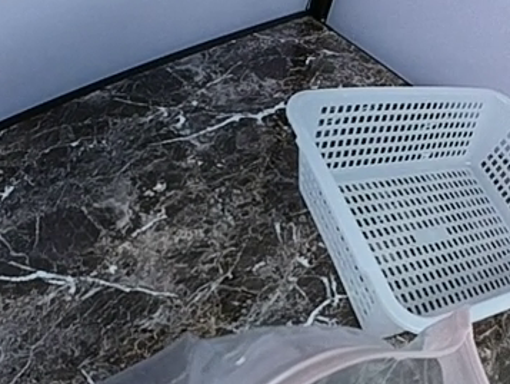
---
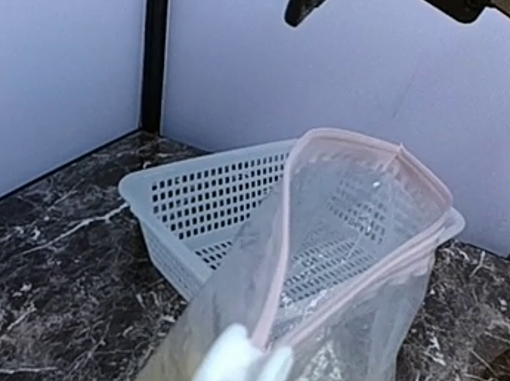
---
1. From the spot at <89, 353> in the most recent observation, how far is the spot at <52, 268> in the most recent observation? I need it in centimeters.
14.3 centimeters
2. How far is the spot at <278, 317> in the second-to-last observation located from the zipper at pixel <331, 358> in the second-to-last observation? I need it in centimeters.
37.6 centimeters
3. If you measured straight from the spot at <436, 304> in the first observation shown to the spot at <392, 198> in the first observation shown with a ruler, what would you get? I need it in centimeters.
13.8 centimeters
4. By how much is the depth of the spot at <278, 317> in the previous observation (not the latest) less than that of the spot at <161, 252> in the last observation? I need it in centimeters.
9.3 centimeters
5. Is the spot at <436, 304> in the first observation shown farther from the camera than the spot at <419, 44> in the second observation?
Nope
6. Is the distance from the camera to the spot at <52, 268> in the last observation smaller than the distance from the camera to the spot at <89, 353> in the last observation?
Nope
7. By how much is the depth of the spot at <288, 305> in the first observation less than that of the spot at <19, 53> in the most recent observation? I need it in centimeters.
20.4 centimeters
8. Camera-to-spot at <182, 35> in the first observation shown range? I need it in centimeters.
67.1 centimeters
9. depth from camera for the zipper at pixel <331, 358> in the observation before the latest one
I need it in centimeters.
6.8 centimeters
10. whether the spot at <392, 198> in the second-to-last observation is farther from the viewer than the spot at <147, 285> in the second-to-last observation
Yep
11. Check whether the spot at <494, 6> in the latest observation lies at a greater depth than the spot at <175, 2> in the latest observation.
Nope
